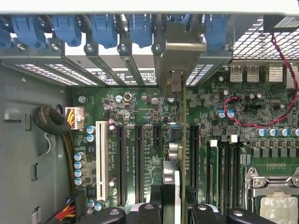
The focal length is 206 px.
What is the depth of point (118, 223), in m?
0.089
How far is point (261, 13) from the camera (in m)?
0.082
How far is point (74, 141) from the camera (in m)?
0.230
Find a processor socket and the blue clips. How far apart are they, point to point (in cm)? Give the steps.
Processor socket: at (277, 200), depth: about 22.9 cm
Blue clips: at (103, 28), depth: about 10.7 cm
Difference in the image plane: about 21.0 cm
Depth difference = 22.9 - 10.7 = 12.2 cm
Total distance = sqrt(difference in the image plane^2 + depth difference^2) = sqrt(21.0^2 + 12.2^2) = 24.3 cm
